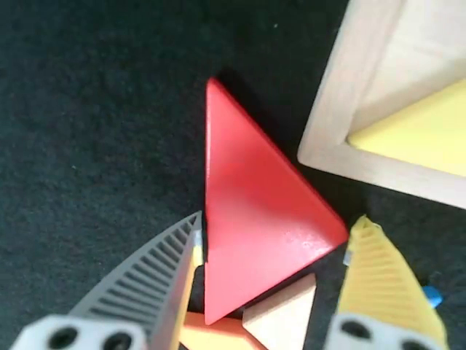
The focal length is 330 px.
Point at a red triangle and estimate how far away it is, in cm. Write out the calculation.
Position in the image: (247, 205)
Endpoints: (204, 201), (325, 202)
Apparent size = sqrt((325 - 204)^2 + (202 - 201)^2) = 121 px
Actual size ≈ 3.9 cm
Depth = focal length * actual size / apparent size = 330 * 3.9 / 121 = 10.6 cm
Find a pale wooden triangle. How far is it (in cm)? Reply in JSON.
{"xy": [284, 314], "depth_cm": 12.5}
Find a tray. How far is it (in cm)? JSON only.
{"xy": [328, 139], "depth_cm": 9.6}
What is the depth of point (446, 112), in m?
0.088
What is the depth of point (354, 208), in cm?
10.8
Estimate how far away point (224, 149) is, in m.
0.103
